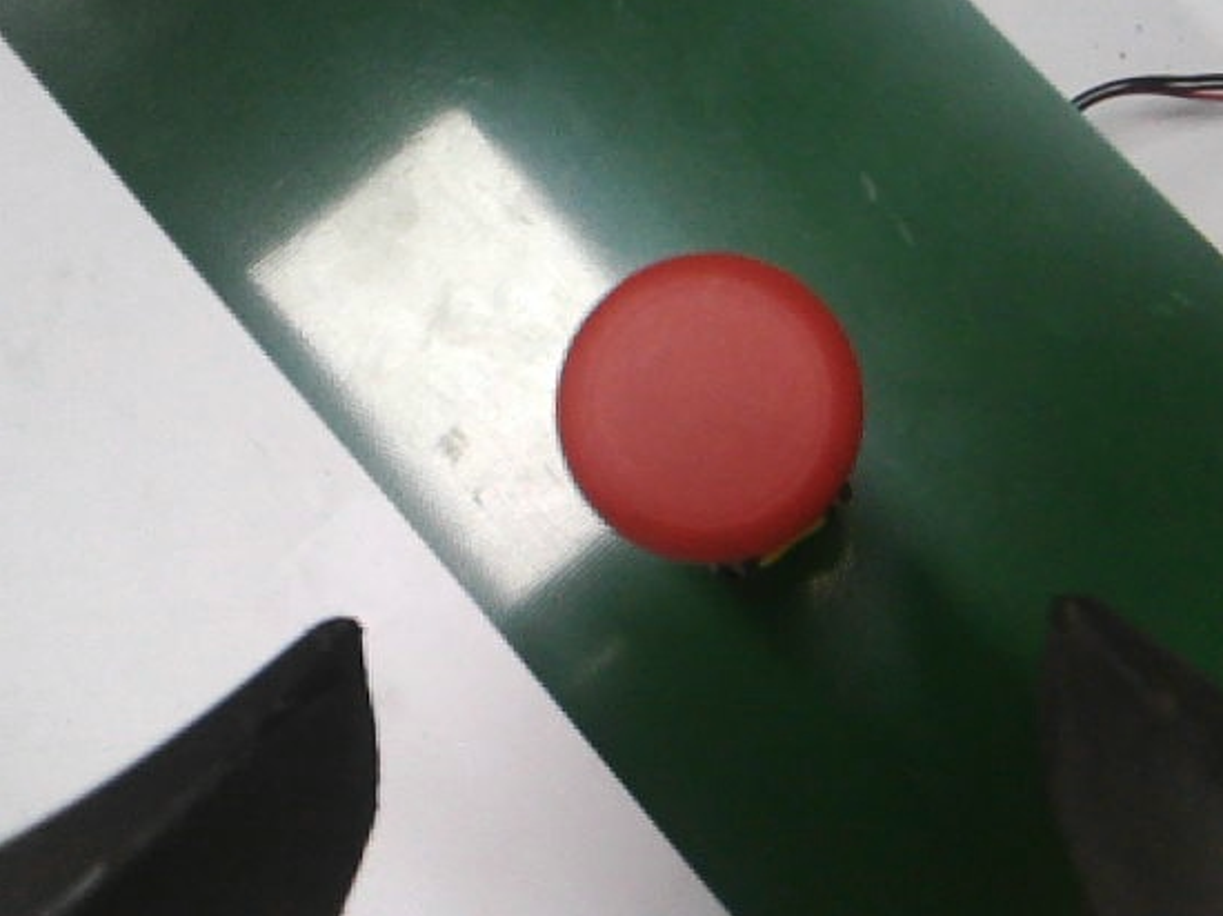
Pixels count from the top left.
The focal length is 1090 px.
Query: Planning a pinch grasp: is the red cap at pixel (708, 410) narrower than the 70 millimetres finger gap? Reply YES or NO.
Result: YES
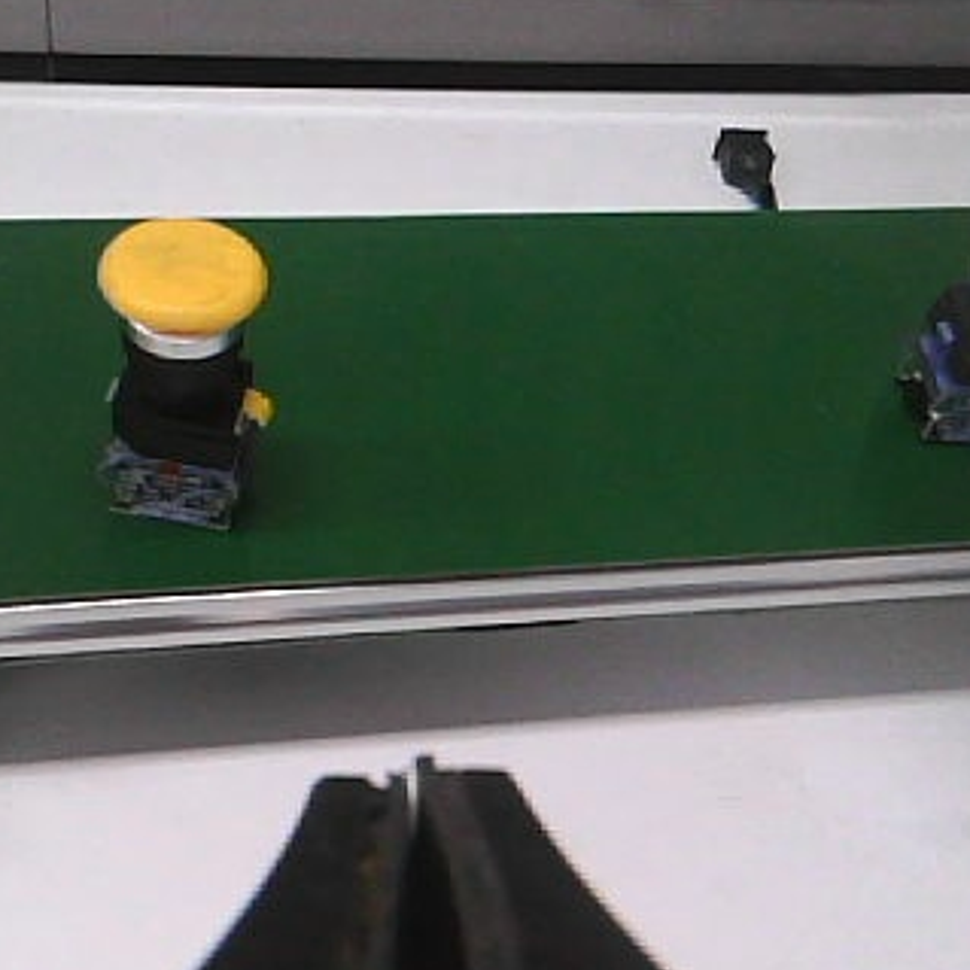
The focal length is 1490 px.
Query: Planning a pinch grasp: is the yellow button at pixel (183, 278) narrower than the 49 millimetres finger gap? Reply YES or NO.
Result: YES
